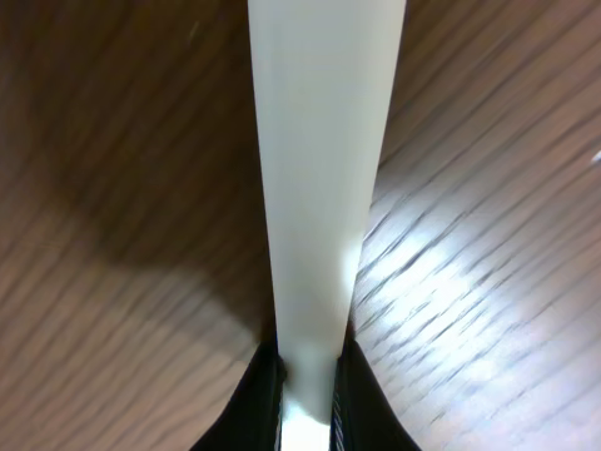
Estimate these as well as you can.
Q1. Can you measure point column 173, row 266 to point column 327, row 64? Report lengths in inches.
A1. 2.0 inches

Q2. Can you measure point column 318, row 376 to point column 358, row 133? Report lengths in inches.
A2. 2.3 inches

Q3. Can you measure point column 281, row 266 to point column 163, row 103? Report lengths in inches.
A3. 1.5 inches

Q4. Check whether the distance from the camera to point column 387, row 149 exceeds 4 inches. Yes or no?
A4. no

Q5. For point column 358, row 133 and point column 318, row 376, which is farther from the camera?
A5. point column 318, row 376

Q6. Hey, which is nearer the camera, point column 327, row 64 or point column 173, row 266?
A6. point column 327, row 64

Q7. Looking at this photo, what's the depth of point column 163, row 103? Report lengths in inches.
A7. 2.7 inches

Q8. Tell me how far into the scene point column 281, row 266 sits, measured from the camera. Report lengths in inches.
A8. 3.2 inches

